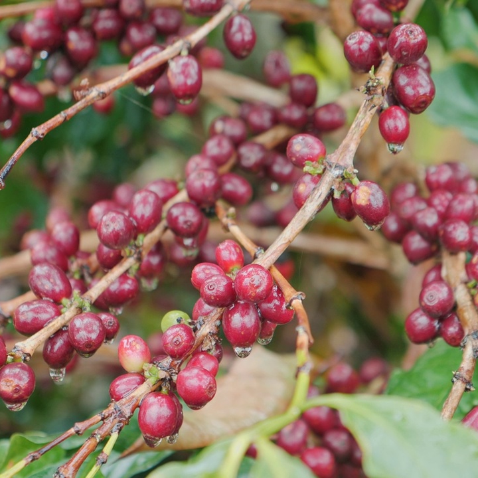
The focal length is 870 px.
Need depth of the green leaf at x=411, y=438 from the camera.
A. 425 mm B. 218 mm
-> B.
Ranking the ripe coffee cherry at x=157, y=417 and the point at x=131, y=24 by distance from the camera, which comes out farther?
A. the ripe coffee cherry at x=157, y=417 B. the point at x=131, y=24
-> B.
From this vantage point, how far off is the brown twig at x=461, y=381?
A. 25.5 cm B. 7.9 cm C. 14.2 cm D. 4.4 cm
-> A.
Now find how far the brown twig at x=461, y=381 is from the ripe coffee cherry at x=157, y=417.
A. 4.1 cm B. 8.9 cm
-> B.
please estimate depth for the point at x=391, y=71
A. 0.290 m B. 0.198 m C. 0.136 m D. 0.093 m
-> A.
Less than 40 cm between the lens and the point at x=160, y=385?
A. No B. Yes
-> B.
